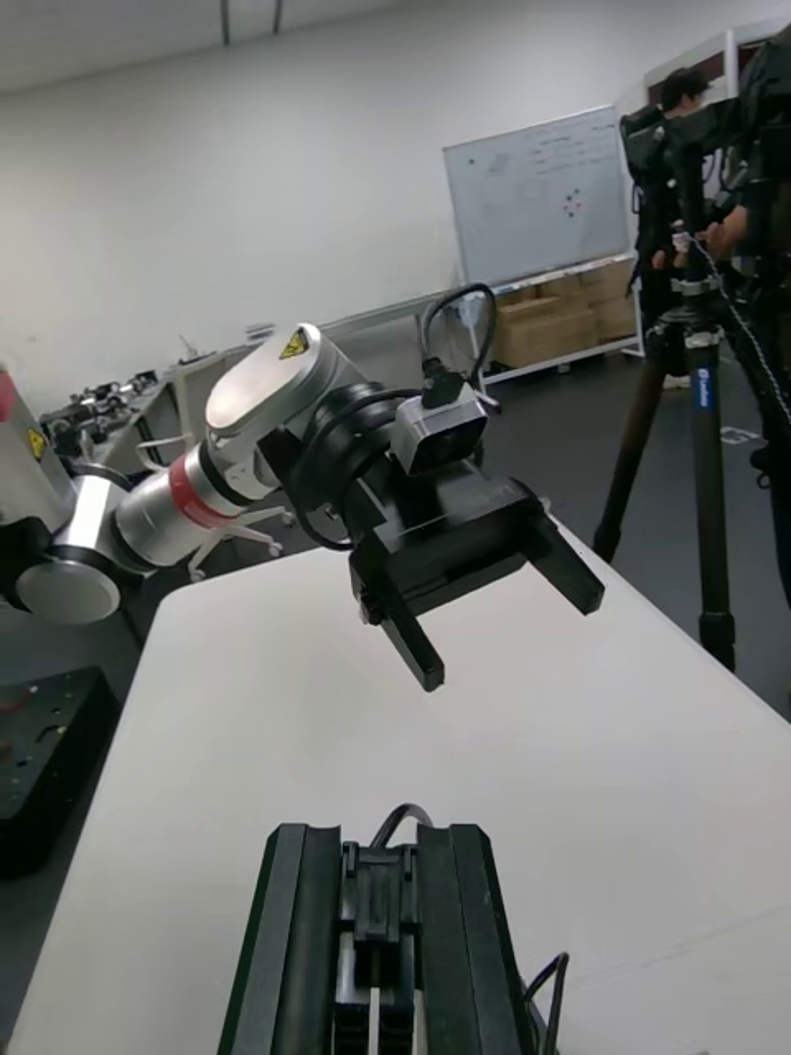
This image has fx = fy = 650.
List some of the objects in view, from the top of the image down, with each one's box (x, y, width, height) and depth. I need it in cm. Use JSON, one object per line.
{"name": "whiteboard", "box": [443, 107, 185, 177], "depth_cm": 399.8}
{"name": "cardboard box", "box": [582, 259, 51, 46], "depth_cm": 447.8}
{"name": "cardboard box", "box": [536, 275, 46, 23], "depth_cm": 446.2}
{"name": "black camera tripod", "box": [593, 277, 142, 394], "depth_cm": 94.7}
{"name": "cardboard box", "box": [498, 285, 39, 22], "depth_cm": 454.5}
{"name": "cardboard box", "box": [537, 287, 53, 29], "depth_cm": 449.0}
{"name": "cardboard box", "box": [592, 297, 44, 46], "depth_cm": 456.7}
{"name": "cardboard box", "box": [498, 297, 66, 31], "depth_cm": 446.0}
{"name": "cardboard box", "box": [494, 310, 104, 58], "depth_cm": 454.3}
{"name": "black metal case", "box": [0, 668, 119, 211], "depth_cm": 187.2}

